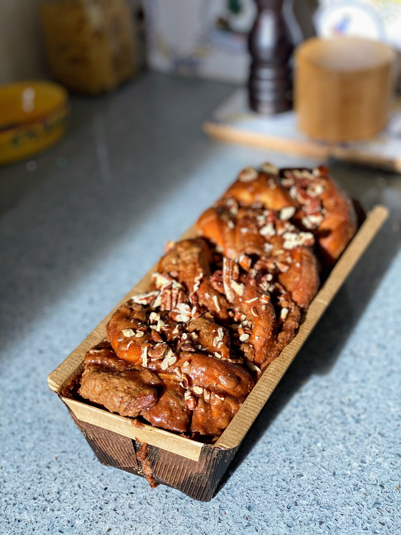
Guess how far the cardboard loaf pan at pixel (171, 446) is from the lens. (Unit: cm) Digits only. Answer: 44.2
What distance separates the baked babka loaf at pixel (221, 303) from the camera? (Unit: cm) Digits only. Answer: 49.9
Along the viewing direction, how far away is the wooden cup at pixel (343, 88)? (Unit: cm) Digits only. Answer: 75.6
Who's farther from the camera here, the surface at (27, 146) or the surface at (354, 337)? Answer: surface at (27, 146)
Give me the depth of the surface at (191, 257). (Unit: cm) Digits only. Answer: 52.1
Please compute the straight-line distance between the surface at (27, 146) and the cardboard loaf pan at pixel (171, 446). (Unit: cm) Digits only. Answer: 46.9
